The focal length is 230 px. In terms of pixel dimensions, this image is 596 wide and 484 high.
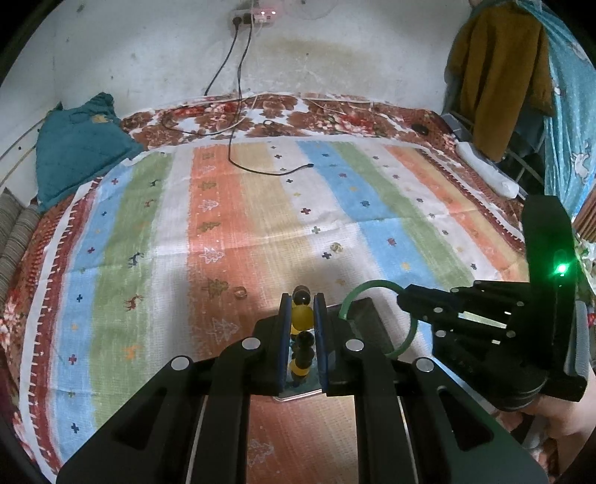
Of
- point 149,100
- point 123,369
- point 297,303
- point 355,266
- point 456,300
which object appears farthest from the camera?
point 149,100

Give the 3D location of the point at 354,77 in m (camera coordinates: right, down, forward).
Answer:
(0.245, -0.796, 0.849)

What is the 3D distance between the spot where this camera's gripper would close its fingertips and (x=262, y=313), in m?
0.19

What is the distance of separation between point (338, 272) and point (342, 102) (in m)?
0.88

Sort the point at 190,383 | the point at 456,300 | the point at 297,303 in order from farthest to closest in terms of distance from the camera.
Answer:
the point at 456,300, the point at 297,303, the point at 190,383

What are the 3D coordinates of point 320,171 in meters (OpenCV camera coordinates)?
(0.048, -0.192, 0.564)

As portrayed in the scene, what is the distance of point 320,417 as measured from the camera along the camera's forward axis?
0.21m

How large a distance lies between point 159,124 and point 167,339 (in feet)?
2.60

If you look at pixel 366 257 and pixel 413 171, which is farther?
pixel 413 171

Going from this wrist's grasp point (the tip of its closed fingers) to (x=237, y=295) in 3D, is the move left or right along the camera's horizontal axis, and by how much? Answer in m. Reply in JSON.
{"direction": "left", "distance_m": 0.092}

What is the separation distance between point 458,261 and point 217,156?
650 millimetres

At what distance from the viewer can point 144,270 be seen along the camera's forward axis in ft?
1.01

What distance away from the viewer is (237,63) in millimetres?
688

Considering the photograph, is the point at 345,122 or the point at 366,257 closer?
the point at 366,257

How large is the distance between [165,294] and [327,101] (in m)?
0.97

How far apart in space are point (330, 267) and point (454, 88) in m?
1.39

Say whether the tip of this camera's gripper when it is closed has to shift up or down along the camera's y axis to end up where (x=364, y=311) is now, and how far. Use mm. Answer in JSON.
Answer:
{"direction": "down", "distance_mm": 45}

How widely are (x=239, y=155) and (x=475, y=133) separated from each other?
110.1cm

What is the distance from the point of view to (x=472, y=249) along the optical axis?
45.4cm

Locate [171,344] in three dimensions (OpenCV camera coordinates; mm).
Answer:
(-169, 127, 243)

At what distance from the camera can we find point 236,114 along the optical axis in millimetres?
738

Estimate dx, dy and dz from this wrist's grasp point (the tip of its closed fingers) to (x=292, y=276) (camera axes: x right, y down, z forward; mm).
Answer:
(-15, 12, 221)

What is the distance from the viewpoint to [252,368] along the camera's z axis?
0.07 metres

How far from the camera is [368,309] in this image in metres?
0.26

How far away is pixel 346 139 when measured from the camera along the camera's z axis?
74.9 centimetres

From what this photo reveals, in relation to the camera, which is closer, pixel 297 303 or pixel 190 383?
pixel 190 383

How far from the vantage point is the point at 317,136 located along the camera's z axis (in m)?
0.72
